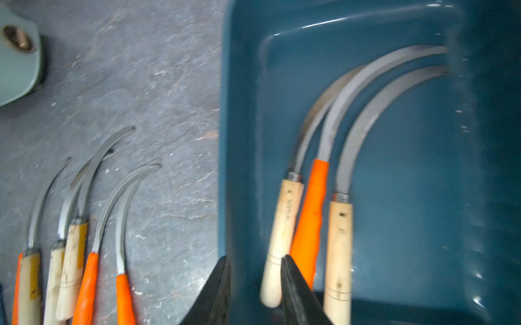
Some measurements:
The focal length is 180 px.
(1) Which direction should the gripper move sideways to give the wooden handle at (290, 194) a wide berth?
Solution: left
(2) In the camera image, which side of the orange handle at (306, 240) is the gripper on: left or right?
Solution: left
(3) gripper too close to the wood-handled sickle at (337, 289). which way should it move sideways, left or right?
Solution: left
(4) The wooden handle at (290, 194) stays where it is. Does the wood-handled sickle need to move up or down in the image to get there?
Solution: up
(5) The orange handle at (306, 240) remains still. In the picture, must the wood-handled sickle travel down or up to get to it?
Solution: up
